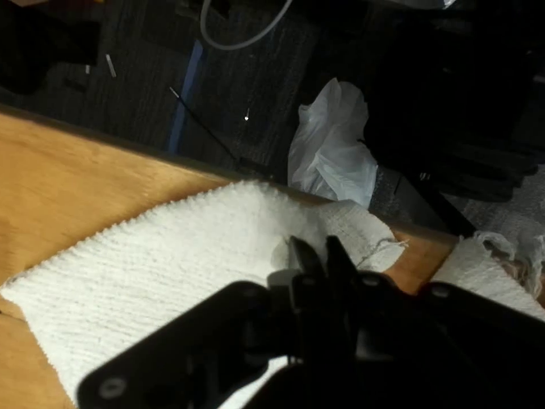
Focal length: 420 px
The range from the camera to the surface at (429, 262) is 9.3 inches.
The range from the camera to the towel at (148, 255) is 9.8 inches.
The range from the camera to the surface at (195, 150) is 47.4 inches.
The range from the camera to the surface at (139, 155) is 9.4 inches.
